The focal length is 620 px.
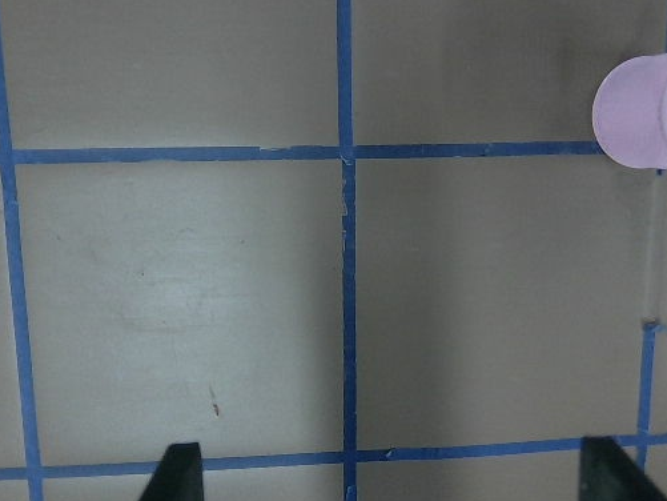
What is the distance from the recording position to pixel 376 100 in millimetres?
443

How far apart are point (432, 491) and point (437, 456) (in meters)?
0.03

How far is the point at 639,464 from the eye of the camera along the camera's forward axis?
51.5cm

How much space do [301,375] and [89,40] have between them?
0.28 m

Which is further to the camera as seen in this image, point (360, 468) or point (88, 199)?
point (360, 468)

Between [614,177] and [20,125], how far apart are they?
0.43 metres

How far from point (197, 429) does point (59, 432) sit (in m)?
0.10

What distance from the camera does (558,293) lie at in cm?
48.1

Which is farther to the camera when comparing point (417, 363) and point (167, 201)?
point (417, 363)

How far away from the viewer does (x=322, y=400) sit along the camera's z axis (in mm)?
484

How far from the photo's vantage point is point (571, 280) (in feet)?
1.57

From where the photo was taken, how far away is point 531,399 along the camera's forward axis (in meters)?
0.50

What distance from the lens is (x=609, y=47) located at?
1.466 feet

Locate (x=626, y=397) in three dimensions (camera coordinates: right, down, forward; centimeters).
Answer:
(23.8, 11.9, 50.2)

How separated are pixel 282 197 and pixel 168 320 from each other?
12.5cm

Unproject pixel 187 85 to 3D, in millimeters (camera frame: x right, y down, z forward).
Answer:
(-103, -116, 432)

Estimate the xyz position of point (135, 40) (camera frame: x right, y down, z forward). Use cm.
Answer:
(-13.7, -14.5, 42.4)

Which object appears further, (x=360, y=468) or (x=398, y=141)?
(x=360, y=468)

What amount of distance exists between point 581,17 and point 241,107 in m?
0.25

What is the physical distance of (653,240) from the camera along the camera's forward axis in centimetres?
47.8

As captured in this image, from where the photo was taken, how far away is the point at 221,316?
0.47 meters
